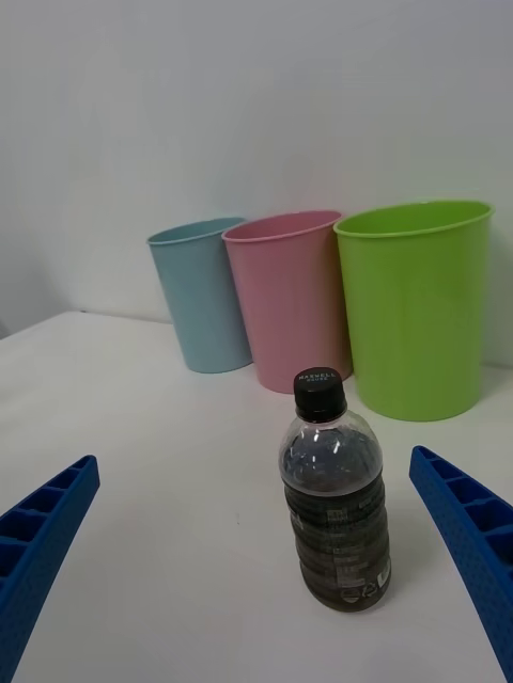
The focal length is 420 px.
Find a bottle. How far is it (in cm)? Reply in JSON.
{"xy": [333, 493], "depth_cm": 25.6}
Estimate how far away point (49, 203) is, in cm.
103.2
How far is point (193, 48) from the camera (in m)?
0.620
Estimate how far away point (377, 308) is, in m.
0.449
